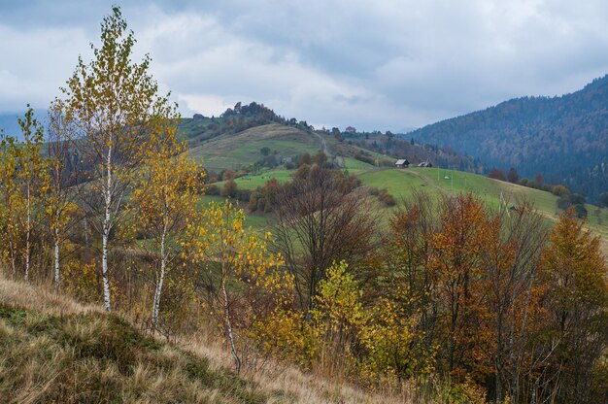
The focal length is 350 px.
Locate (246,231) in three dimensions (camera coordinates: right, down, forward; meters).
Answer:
(-1.45, 0.74, 8.85)

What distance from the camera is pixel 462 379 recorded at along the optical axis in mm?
26156

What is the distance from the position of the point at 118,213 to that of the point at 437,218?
29297mm

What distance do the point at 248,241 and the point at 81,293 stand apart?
43.0ft

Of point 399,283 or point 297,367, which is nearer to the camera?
point 297,367

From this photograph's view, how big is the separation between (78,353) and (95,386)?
108 cm

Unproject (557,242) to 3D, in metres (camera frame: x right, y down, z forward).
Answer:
(24.08, 3.84, 33.56)

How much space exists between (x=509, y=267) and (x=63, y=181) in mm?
26705

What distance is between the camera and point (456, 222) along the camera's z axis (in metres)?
25.9

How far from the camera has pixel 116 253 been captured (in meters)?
30.1

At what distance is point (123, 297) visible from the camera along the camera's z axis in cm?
1905

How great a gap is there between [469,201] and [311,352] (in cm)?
2298

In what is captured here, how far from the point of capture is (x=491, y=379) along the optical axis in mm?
28094

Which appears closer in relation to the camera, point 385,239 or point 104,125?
point 104,125

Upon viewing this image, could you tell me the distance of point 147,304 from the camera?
63.7 feet

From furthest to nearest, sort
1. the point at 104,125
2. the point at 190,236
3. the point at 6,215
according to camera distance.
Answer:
the point at 6,215
the point at 104,125
the point at 190,236

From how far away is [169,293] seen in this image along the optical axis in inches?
811

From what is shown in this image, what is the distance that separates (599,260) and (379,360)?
2889 cm

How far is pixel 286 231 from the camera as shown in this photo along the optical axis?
107ft

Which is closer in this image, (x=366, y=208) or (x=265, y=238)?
(x=265, y=238)

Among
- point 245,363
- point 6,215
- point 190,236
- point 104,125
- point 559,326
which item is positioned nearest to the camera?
point 245,363

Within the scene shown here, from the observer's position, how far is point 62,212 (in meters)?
15.6

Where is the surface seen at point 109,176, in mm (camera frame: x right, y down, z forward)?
(-7312, -966, 13242)
